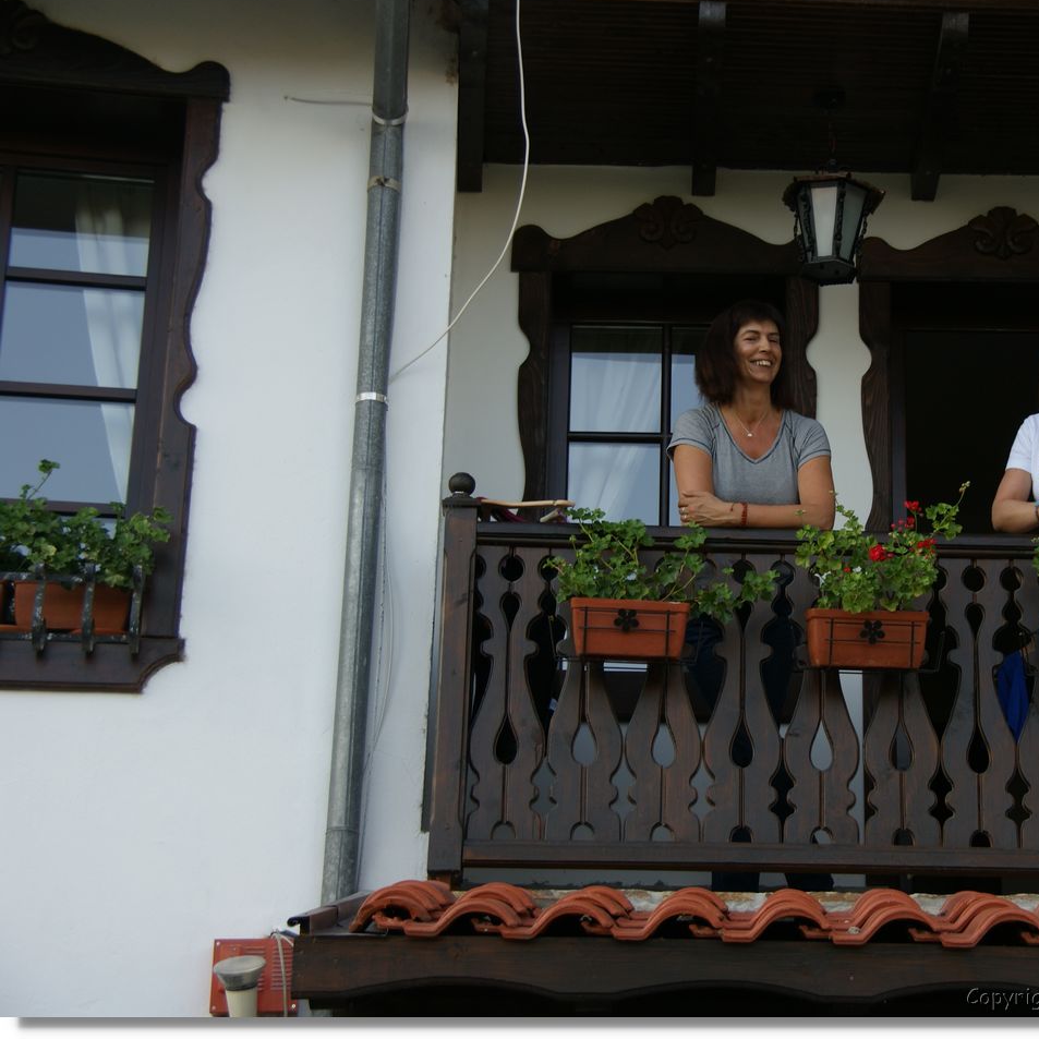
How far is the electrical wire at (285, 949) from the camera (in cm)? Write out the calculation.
Edges: (280, 929), (292, 1016)
Physical span ~ 19.9 cm
Span in the image = sqrt((292 - 280)**2 + (1016 - 929)**2) = 88 px
Focal length ~ 2710 px
Distance = focal length * physical span / span in the image = 2710 * 19.9 / 88 = 612.8 cm
